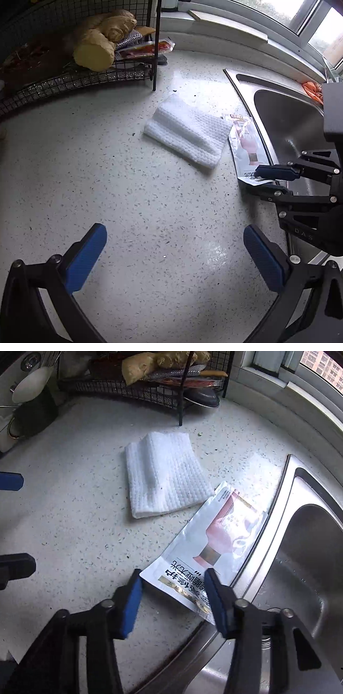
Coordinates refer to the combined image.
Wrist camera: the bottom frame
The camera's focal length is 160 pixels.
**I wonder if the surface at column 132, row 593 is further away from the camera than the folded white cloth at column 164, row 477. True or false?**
False

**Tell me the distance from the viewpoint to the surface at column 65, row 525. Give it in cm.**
13.3 cm

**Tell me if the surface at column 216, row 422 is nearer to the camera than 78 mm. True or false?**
False

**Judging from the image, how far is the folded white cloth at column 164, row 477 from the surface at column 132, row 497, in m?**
0.033 m

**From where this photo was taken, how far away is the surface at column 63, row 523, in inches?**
5.3 in

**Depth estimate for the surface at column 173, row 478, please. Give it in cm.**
13.8 cm

